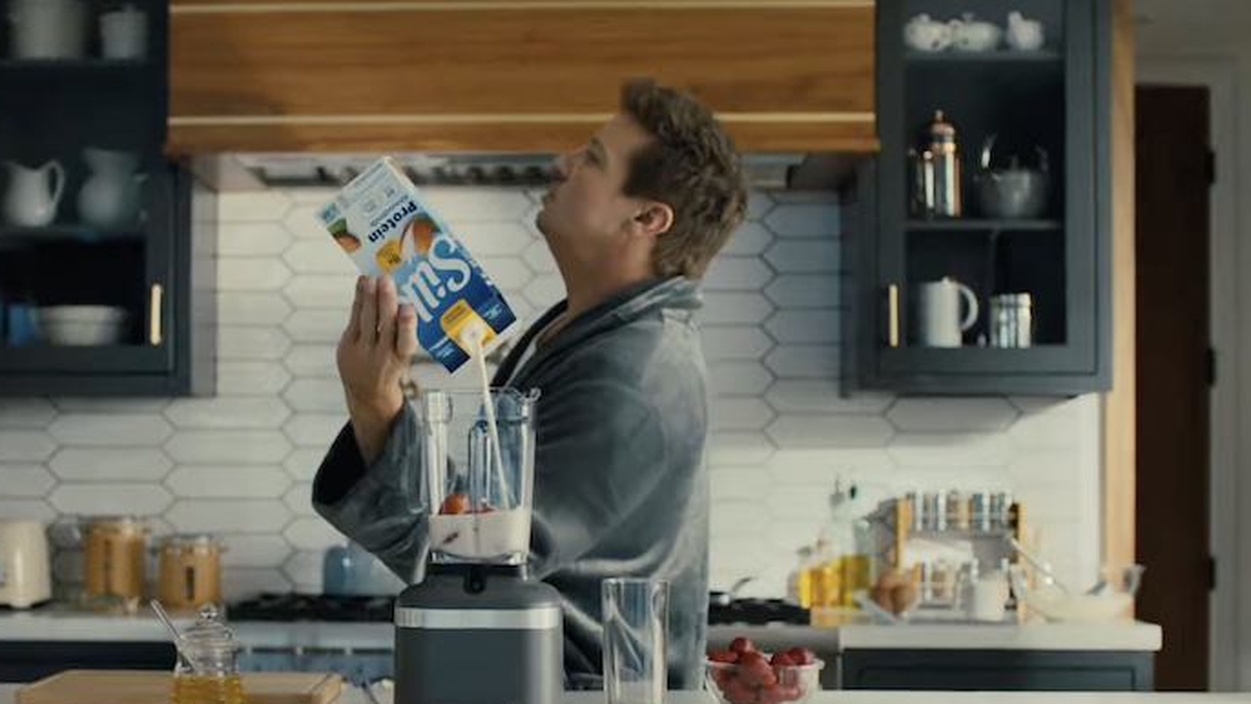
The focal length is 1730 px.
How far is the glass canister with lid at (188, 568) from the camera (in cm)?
421.1
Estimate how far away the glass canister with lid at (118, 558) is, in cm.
424.2
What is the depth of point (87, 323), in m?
4.11
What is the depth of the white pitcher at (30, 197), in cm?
410.5
